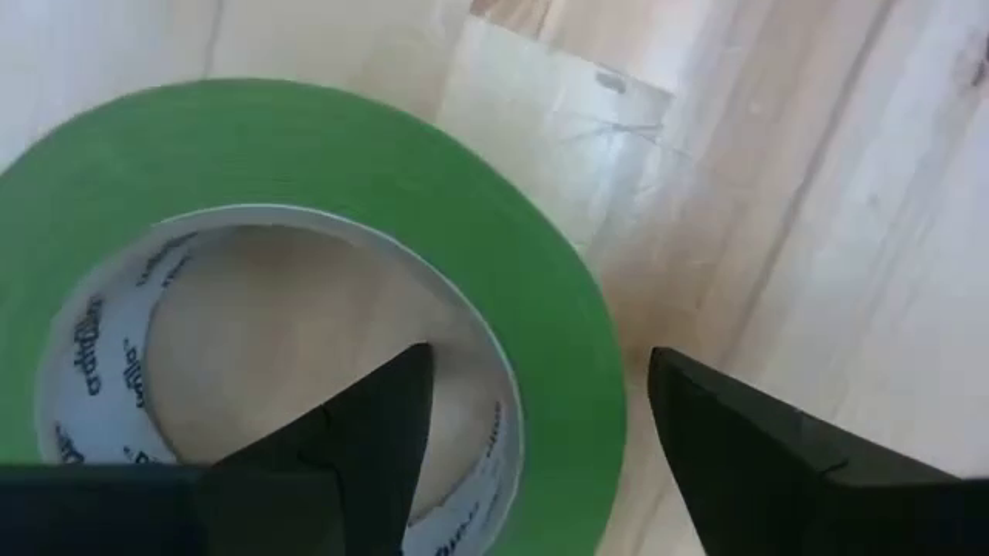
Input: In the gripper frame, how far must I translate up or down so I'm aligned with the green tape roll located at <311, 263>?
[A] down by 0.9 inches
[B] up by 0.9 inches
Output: [B]
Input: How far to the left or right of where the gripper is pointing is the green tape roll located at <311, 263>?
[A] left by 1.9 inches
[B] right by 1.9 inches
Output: [A]
